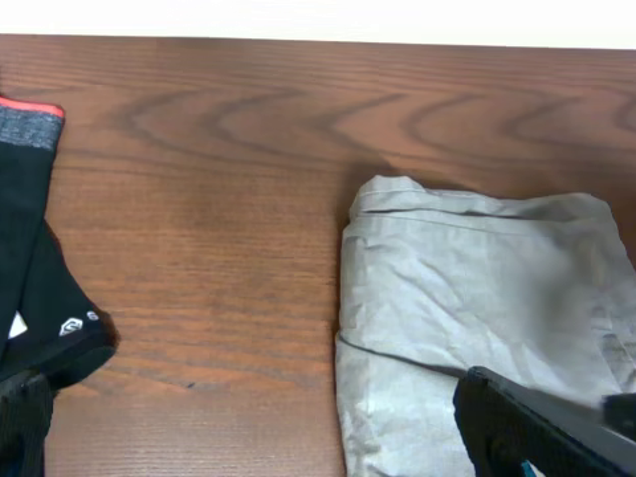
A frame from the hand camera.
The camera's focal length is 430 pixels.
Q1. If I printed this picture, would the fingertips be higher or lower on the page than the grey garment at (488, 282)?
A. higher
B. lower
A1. B.

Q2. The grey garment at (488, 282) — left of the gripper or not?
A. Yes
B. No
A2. B.

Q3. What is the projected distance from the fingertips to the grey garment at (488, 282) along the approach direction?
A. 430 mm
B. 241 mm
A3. B.

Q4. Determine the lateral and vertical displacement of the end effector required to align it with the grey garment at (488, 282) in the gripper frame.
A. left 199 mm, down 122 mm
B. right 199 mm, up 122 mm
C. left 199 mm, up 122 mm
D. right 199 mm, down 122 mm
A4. D.

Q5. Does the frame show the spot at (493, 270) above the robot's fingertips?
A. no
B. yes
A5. B.

